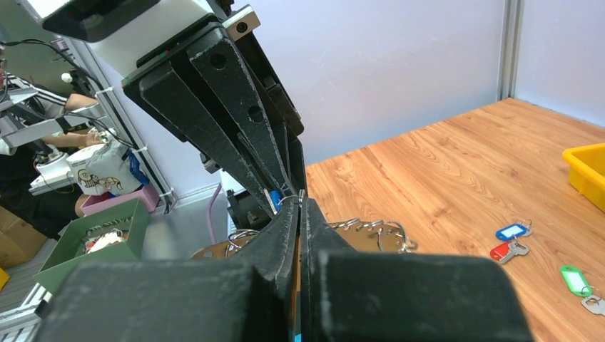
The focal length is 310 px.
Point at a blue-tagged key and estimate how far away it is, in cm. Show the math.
Location: (515, 231)
Endpoints: (496, 235), (529, 228)
Size in pixels = sqrt((529 - 496)**2 + (235 - 228)**2) = 34 px
True size ~ 5.3 cm
Distance = focal length * true size / size in pixels = 310 * 5.3 / 34 = 48.3 cm
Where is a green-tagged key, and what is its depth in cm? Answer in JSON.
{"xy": [574, 278], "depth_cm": 40.3}
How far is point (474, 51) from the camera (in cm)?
82.5
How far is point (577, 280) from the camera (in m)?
0.401
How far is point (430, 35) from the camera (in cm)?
78.2
